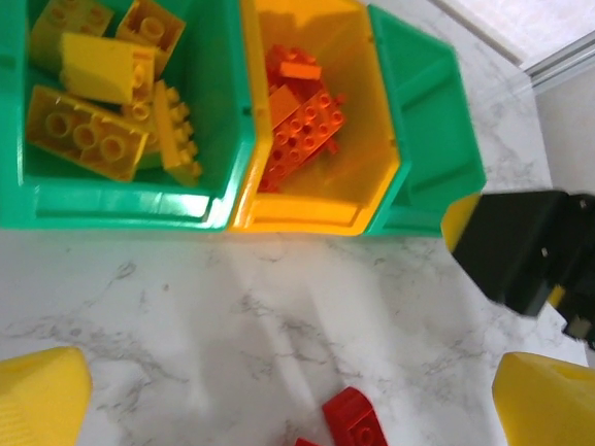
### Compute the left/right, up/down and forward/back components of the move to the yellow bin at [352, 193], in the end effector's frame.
right: 1.8 in, down: 2.0 in, forward: 9.2 in

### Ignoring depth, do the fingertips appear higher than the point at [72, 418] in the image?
yes

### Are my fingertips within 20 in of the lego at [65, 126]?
yes

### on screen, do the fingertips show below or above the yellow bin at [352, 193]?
below

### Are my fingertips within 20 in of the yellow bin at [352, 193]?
yes

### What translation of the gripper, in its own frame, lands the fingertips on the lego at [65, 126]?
left: 5.0 in, up: 0.8 in, forward: 6.1 in

